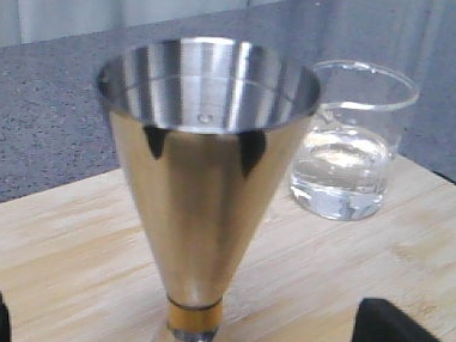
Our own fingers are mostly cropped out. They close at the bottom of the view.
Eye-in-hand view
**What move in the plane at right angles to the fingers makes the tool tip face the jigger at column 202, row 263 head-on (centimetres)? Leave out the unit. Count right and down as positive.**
[0.5, -0.5]

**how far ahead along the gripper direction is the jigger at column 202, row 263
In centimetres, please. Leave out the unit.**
1.9

